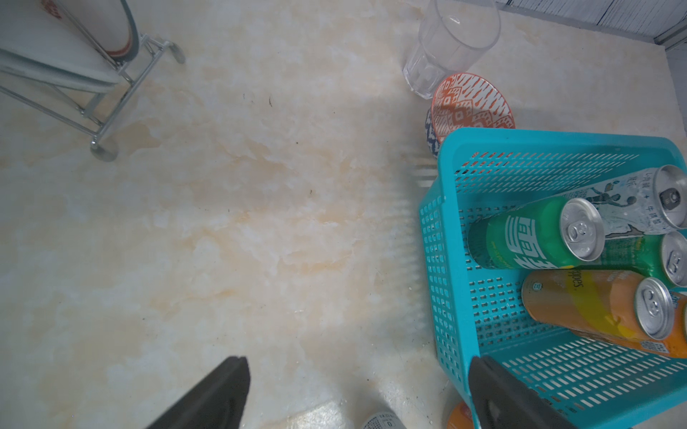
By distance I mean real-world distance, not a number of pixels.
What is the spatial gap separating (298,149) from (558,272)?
13.28 inches

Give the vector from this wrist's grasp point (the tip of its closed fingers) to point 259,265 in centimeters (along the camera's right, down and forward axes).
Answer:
(-9.3, -1.2, 15.2)

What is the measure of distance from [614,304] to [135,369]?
0.441 m

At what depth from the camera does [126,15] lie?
0.153 meters

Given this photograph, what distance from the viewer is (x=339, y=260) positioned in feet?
0.882

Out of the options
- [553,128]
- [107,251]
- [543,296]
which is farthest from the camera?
[553,128]

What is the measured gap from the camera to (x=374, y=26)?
0.323 metres

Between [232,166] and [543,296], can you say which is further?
[543,296]

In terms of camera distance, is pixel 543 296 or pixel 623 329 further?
pixel 543 296

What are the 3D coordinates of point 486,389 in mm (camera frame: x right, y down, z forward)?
(45, 51, 80)

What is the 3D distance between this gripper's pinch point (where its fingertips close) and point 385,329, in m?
0.191

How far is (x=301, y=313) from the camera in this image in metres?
0.251

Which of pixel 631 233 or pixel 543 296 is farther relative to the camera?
pixel 543 296

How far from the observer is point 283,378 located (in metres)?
0.239

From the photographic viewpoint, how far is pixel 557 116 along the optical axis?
0.395 metres

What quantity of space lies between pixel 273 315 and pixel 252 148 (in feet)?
0.548

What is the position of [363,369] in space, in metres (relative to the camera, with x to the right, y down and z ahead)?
(0.013, 0.146, 0.260)

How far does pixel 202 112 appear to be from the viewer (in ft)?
0.825

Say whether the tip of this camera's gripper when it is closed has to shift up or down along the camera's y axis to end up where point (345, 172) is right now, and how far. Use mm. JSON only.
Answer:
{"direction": "up", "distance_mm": 108}

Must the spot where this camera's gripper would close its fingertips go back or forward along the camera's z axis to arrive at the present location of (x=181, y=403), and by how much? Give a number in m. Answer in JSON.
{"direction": "back", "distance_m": 0.029}

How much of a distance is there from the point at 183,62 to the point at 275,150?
4.92 inches

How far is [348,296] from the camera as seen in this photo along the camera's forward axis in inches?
10.49

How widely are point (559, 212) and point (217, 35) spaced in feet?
1.259

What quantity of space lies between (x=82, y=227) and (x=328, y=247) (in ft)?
0.727

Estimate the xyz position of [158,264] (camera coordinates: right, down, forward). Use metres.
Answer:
(-0.179, 0.034, 0.224)

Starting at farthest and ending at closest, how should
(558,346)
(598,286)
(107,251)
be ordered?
(558,346) → (598,286) → (107,251)

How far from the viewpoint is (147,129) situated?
0.236 m
